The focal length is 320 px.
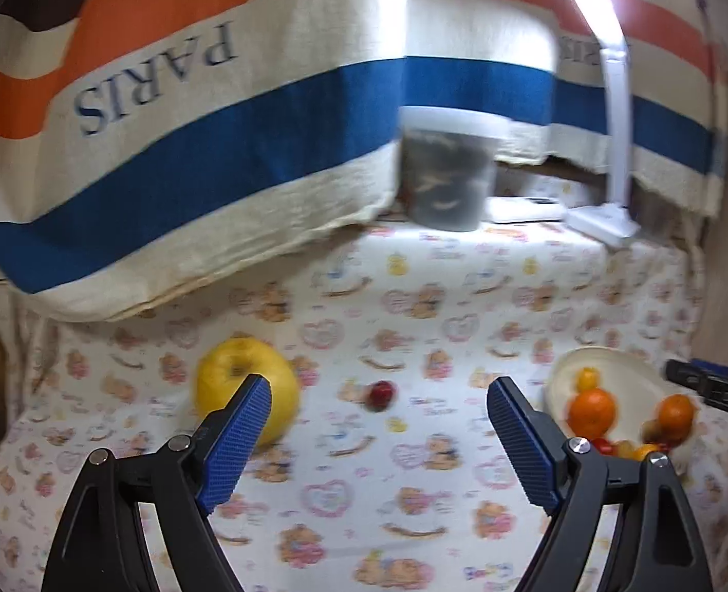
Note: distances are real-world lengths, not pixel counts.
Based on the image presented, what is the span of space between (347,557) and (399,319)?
20.0 cm

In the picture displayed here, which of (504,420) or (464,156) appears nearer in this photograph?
(504,420)

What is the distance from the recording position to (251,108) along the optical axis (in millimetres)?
166

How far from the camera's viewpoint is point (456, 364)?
306 mm

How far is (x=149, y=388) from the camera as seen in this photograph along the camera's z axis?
260 mm

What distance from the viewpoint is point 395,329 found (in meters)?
0.286

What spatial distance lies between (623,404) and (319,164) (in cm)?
36.9

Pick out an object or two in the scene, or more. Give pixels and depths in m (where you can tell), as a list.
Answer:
- striped cloth (223, 155): 0.174 m
- small red fruit (380, 394): 0.266 m
- cream plate (614, 366): 0.284 m
- big yellow apple (235, 387)

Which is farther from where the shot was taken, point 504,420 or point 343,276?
point 343,276

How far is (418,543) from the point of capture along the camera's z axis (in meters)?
0.158

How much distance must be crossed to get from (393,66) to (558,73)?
10.84 inches

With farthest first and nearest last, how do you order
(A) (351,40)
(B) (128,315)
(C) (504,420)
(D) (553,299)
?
1. (D) (553,299)
2. (B) (128,315)
3. (A) (351,40)
4. (C) (504,420)

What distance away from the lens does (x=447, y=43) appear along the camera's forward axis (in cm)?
23.5

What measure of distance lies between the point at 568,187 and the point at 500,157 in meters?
0.161

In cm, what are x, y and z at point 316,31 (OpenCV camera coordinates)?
(-3.2, -16.8, 14.7)

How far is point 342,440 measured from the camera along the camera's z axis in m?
0.241

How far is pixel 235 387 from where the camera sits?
201mm

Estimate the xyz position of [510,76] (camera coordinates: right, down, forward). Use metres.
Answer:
(0.145, -0.221, 0.236)
